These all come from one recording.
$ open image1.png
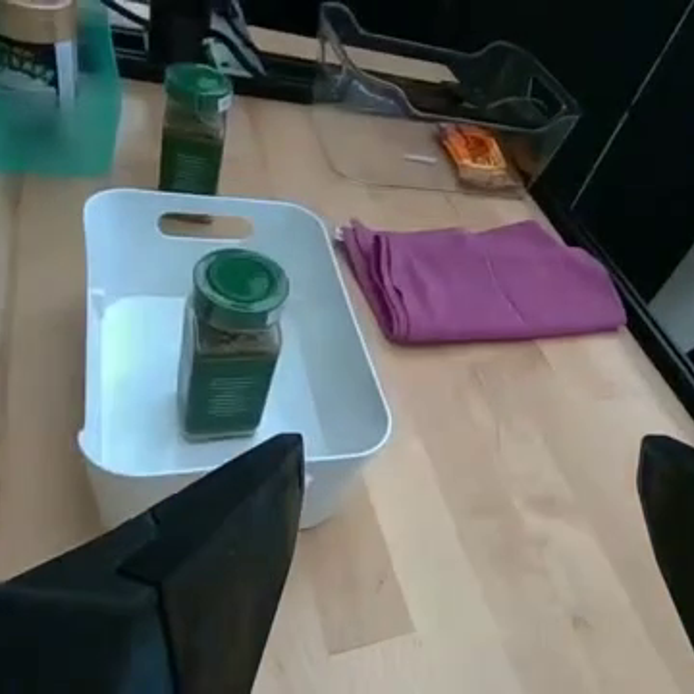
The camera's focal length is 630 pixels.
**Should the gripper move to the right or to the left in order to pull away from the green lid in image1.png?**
right

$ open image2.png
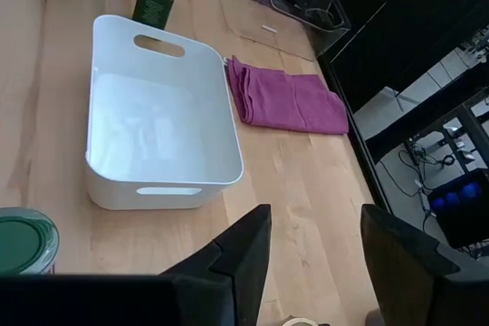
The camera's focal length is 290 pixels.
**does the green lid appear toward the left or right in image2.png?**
left

